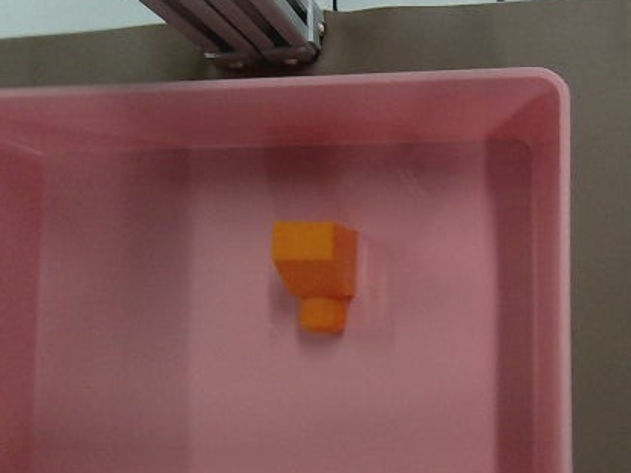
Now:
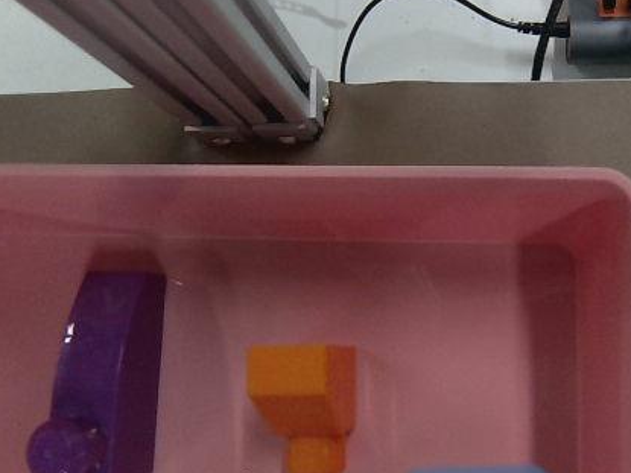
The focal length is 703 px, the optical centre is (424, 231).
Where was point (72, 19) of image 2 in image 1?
out of view
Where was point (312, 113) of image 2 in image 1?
[310, 37]
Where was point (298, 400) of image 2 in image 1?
[310, 264]
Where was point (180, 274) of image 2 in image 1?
[208, 178]
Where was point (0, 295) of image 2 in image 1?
[60, 202]
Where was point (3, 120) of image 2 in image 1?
[48, 56]
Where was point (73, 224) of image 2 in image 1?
[117, 139]
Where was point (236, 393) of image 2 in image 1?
[260, 271]
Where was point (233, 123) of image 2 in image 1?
[245, 49]
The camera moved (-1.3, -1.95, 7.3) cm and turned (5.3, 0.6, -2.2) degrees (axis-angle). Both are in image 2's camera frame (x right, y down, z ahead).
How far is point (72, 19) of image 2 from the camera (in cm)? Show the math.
In image 1: out of view, so can't triangulate
Estimated depth ~ 23.0 cm
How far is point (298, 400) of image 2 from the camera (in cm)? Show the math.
In image 1: (310, 264)
Lens distortion: small
With the camera's turn undone = (310, 264) rotated by (-5.3, -0.6, 2.2) degrees = (299, 325)
Parallax in y = 325 - 400 = -75 px
Pixels from centre = 325 - 231 = 94 px
Depth = (focal length * move down - pixels from centre * move ahead) / parallax = (703 * (-1.95) - 94 * 7.3) / (-75) = (-1370.85 - 686.2) / (-75) = -2057.05 / (-75) = 27.4 cm
